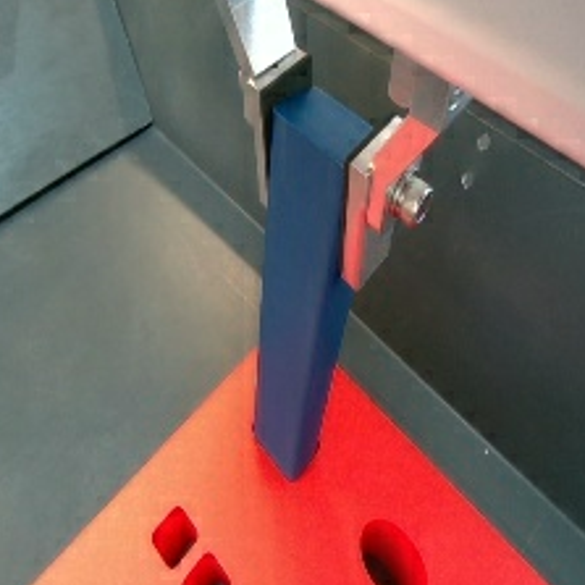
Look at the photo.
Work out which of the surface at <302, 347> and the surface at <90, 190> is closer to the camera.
surface at <302, 347>
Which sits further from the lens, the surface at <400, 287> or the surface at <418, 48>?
surface at <400, 287>
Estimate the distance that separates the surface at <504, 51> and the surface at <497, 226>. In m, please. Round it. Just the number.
0.21
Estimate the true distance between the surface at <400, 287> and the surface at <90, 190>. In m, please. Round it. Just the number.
0.30
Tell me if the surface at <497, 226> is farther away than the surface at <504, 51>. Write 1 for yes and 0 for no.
1
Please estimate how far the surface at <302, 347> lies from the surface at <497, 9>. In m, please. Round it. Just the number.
0.12
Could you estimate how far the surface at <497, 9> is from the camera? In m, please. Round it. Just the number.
0.06
